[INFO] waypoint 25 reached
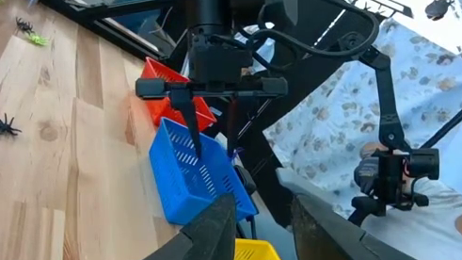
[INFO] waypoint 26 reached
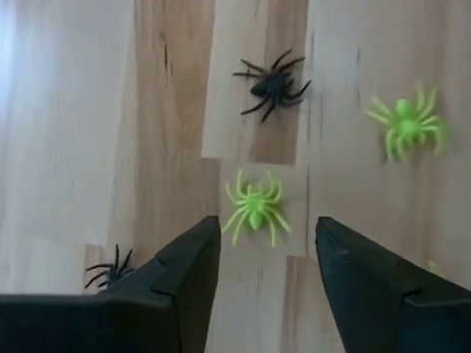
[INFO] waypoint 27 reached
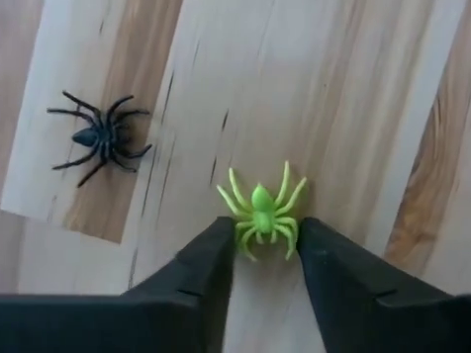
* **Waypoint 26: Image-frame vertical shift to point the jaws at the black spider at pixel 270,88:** Up.
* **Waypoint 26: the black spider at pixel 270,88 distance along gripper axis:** 0.049 metres.
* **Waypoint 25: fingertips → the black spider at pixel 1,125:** 0.317 metres.
